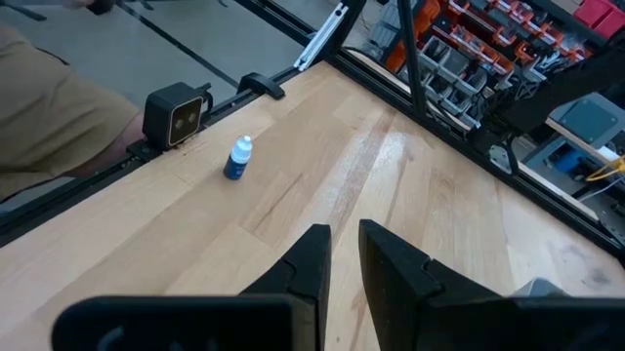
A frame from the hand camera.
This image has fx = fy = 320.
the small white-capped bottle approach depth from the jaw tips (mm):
183
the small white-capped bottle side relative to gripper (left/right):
left
